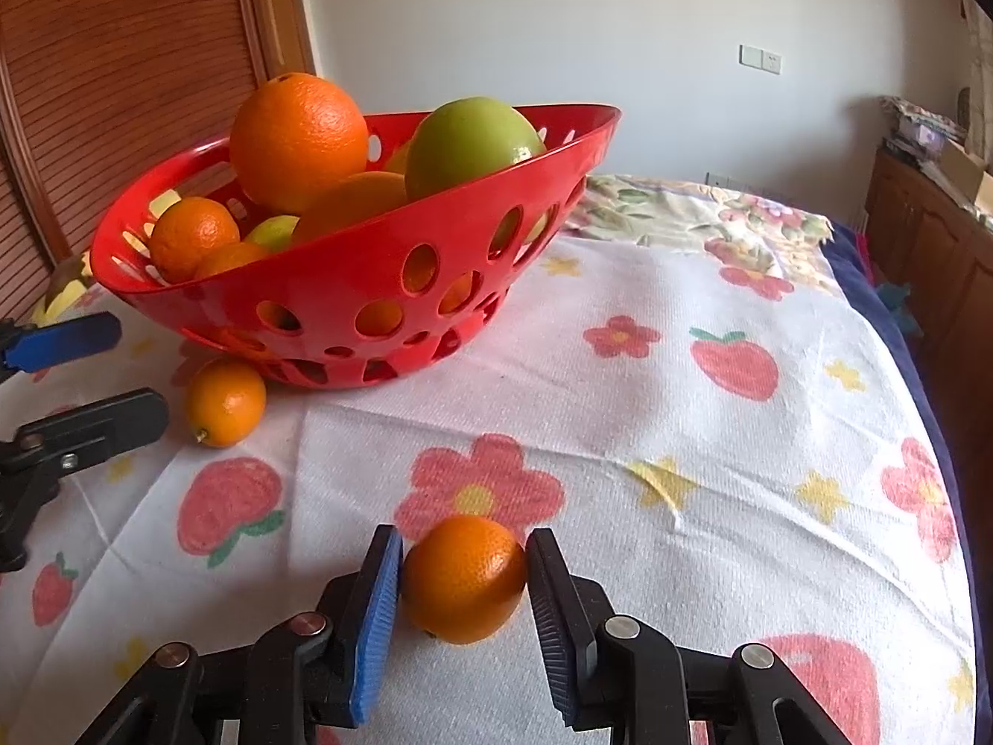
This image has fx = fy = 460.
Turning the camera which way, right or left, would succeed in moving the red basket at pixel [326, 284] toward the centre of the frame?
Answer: left
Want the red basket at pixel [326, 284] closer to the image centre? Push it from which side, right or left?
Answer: left
